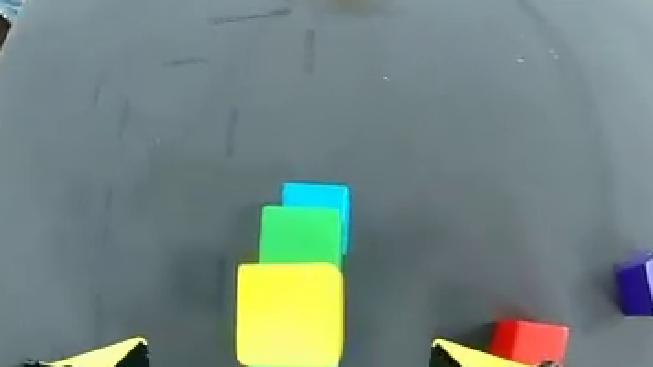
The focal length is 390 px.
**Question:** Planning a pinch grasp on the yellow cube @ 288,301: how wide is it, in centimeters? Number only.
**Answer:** 3.4

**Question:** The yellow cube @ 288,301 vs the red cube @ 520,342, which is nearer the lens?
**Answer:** yellow cube

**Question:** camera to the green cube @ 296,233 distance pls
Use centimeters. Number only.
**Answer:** 14.6

